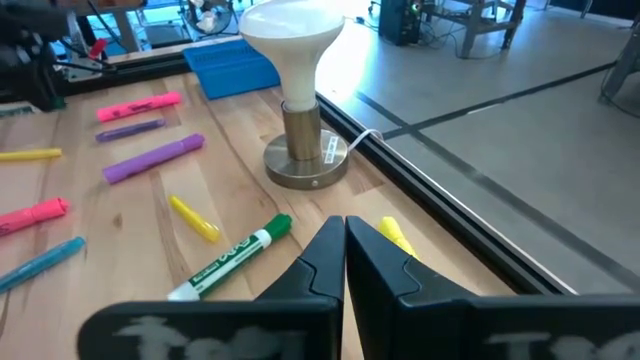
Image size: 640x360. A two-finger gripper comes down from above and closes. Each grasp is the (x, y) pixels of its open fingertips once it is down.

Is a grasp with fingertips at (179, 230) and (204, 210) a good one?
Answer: Yes

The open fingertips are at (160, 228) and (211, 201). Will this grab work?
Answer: Yes

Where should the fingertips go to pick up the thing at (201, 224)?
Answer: [[178, 229], [206, 210]]

